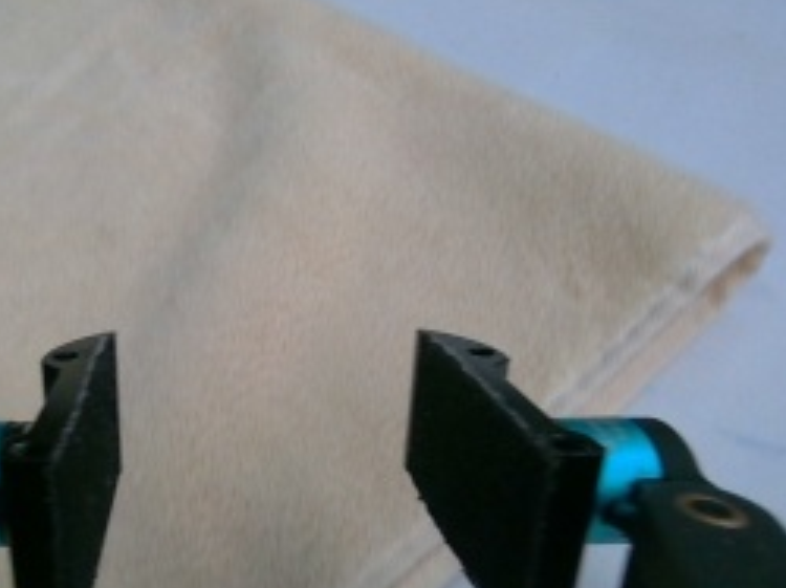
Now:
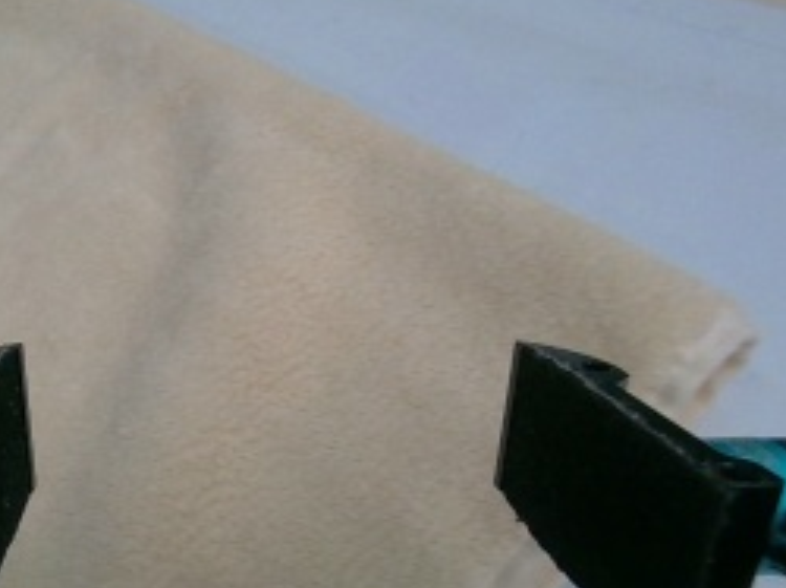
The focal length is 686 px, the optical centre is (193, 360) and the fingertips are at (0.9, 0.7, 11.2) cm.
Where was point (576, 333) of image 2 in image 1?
[603, 233]
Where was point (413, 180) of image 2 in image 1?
[455, 103]
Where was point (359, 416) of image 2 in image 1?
[399, 302]
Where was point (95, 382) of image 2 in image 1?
[152, 263]
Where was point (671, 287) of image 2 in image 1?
[694, 192]
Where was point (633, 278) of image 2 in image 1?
[659, 184]
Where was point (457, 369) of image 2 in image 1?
[490, 264]
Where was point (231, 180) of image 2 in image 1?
[283, 97]
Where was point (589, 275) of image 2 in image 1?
[618, 182]
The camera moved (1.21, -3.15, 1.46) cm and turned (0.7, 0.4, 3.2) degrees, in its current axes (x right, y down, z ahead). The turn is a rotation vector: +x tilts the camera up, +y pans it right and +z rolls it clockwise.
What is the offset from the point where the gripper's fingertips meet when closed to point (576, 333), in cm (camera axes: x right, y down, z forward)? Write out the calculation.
In image 1: (603, 233)
Lens distortion: small
Without the rotation = (603, 233) rotated by (-0.7, -0.4, -3.2) degrees = (588, 220)
Disparity in y = 220 - 333 = -113 px
Pixels from centre = 220 - 360 = -140 px
Depth = (focal length * move down - pixels from centre * move ahead) / disparity = (686 * (-3.15) - (-140) * 1.46) / (-113) = (-2160.9 - (-204.4)) / (-113) = -1956.5 / (-113) = 17.3 cm
Right of the camera = (x - centre x) * depth / focal length = (576 - 193) * 17.3 / 686 = 9.7 cm
Down from the camera = (y - centre y) * depth / focal length = (333 - 360) * 17.3 / 686 = -0.7 cm
From the fingertips = (right, down, depth) - fingertips = (9.7, -0.7, 17.3) - (0.9, 0.7, 11.2) = (8.8, -1.4, 6.1) cm
Between the fingers? no
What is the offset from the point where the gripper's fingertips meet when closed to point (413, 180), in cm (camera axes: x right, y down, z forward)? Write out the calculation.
In image 1: (455, 103)
Lens distortion: small
Without the rotation = (455, 103) rotated by (-0.7, -0.4, -3.2) degrees = (434, 99)
Disparity in y = 99 - 180 = -81 px
Pixels from centre = 99 - 360 = -261 px
Depth = (focal length * move down - pixels from centre * move ahead) / disparity = (686 * (-3.15) - (-261) * 1.46) / (-81) = (-2160.9 - (-381.06)) / (-81) = -1779.84 / (-81) = 22.0 cm
Right of the camera = (x - centre x) * depth / focal length = (413 - 193) * 22.0 / 686 = 7.1 cm
Down from the camera = (y - centre y) * depth / focal length = (180 - 360) * 22.0 / 686 = -5.8 cm
From the fingertips = (right, down, depth) - fingertips = (7.1, -5.8, 22.0) - (0.9, 0.7, 11.2) = (6.2, -6.5, 10.8) cm
Between the fingers? no
